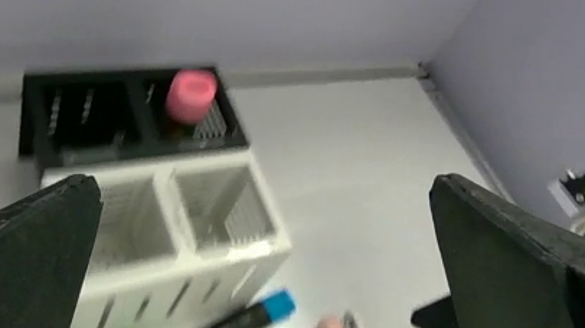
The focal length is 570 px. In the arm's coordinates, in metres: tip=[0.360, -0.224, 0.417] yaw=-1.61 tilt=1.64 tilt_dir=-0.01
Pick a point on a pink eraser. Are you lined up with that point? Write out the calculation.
Pink eraser: at (192, 92)
Going straight down, the gripper lands: below the picture
Gap right in the picture ≈ 0.013 m
Gap up in the picture ≈ 0.287 m
Picture right, in the arm's axes = (cos(yaw), sin(yaw)) = (cos(-1.61), sin(-1.61)) = (-0.039, -0.999)
Picture up, in the arm's axes = (-sin(yaw), cos(yaw)) = (0.999, -0.039)
Move = gap right × picture right + gap up × picture up = 0.013 × (-0.039, -0.999) + 0.287 × (0.999, -0.039) = (0.286, -0.024) m
New position = tip + move = (0.360, -0.224) + (0.286, -0.024) = (0.646, -0.248) m
Length of the move = √(0.286² + (-0.024)²) = 0.287 m
Lined up (within 0.02 m)? 0.287 ≥ 0.02, so no
